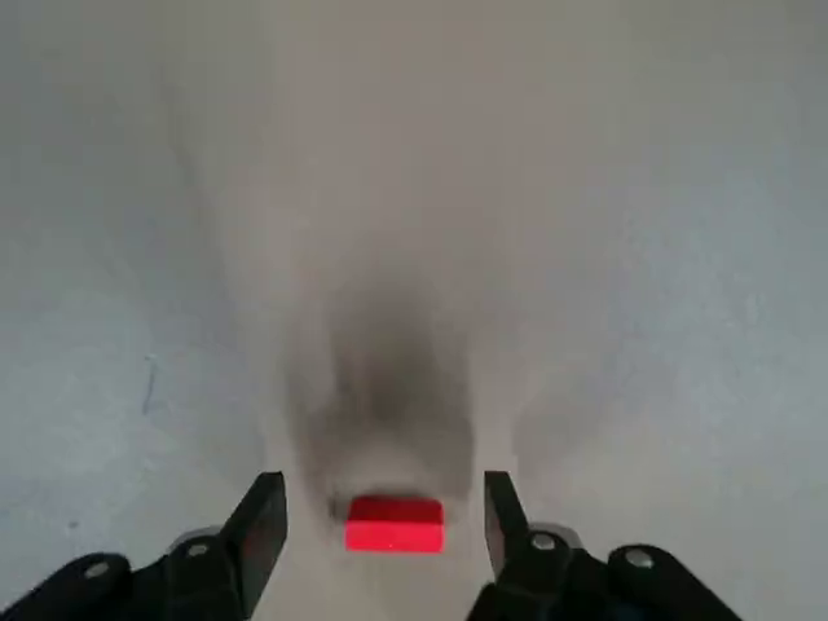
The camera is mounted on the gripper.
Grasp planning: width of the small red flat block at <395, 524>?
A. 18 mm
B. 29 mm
A
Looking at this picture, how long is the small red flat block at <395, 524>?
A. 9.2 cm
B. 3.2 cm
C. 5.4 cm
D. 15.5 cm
B
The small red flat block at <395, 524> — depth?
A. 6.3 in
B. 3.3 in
A
